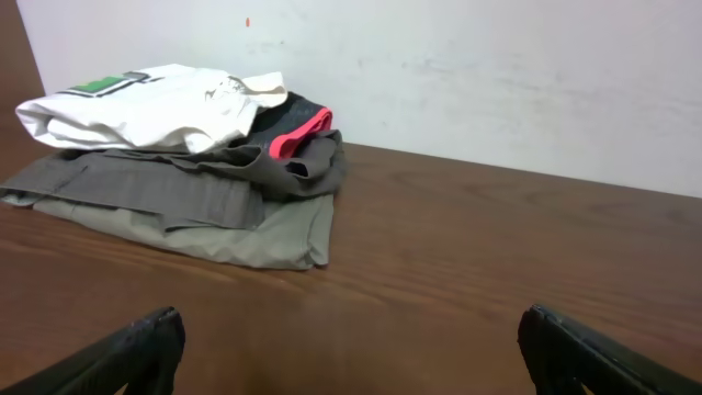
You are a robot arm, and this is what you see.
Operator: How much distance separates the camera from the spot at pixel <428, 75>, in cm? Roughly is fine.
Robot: 56
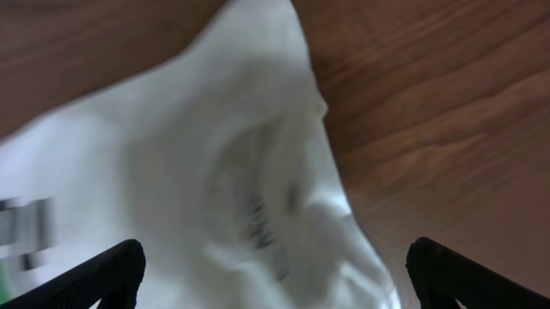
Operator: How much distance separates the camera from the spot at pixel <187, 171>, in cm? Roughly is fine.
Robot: 19
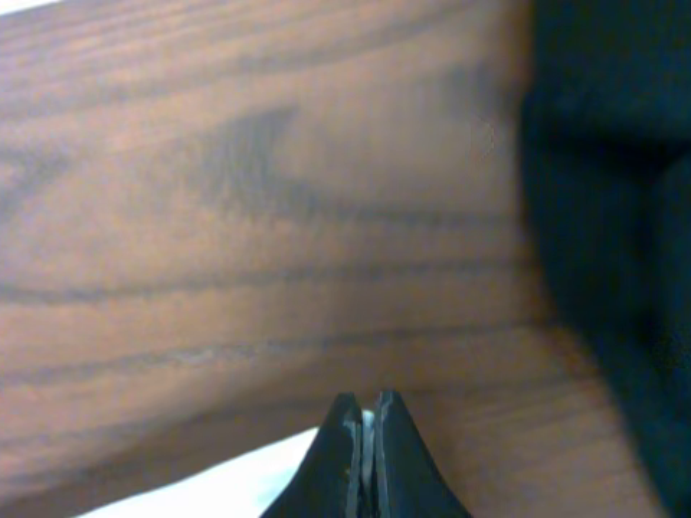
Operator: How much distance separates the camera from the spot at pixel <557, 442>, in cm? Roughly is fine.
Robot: 12
